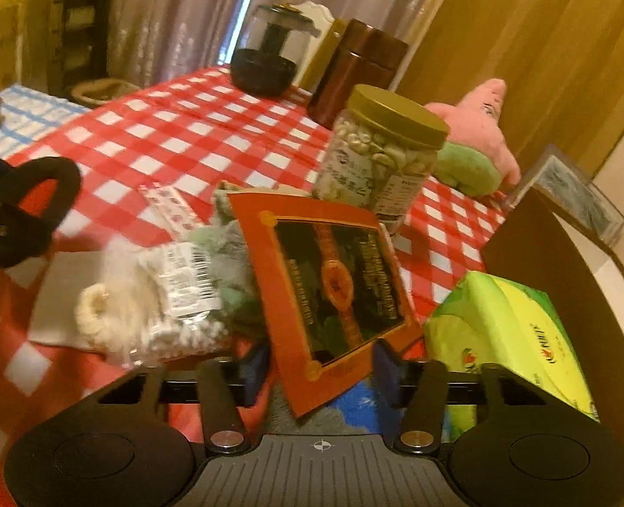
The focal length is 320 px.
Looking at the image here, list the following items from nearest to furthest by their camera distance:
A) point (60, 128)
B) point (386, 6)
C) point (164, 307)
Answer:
1. point (164, 307)
2. point (60, 128)
3. point (386, 6)

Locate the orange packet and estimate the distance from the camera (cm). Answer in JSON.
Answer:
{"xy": [327, 289], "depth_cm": 16.6}

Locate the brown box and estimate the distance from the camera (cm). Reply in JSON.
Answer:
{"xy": [552, 272], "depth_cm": 25.1}

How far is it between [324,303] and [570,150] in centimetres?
70.8

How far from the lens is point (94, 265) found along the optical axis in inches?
7.23

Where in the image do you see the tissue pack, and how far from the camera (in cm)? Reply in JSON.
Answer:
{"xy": [509, 328], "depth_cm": 16.7}

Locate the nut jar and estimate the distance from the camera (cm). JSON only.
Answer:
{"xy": [383, 155], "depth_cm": 23.9}

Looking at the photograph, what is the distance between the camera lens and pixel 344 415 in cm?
14.0

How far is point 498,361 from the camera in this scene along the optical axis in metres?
0.157

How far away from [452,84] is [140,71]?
1.767 meters

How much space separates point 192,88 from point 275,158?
22.6cm

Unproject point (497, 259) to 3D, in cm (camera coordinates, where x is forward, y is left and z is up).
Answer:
(34.9, -22.5, -0.6)

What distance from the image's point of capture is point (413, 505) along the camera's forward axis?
0.123ft

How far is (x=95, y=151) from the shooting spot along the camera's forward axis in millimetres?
269

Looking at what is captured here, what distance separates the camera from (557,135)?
20.06 inches

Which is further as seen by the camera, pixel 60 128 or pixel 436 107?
pixel 436 107

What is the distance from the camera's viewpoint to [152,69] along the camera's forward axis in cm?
146.5

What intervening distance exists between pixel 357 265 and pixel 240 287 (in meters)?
0.071

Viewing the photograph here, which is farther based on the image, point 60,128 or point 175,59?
point 175,59

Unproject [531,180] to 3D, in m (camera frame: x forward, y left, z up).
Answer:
(0.501, -0.414, 0.144)

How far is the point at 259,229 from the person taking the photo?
147 millimetres
